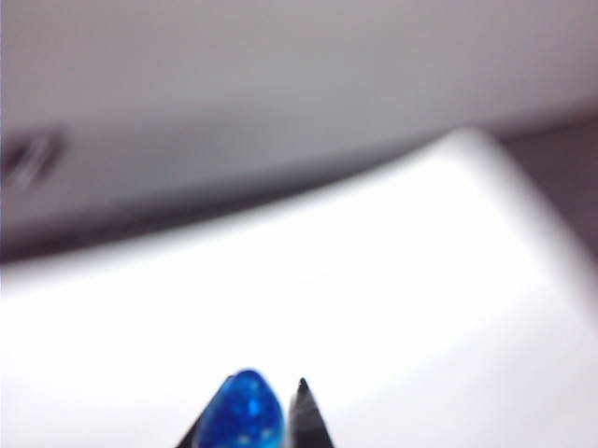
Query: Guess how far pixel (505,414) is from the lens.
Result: about 42.2 centimeters
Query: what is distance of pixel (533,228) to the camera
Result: about 60.5 centimeters
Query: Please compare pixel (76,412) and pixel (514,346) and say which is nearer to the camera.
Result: pixel (76,412)
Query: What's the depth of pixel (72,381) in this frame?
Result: about 30.8 centimeters
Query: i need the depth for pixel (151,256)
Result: about 37.7 centimeters
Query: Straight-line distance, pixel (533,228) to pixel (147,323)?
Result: about 52.7 centimeters
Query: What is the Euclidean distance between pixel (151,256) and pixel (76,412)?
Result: about 13.2 centimeters
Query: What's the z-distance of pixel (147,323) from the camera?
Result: about 34.7 centimeters
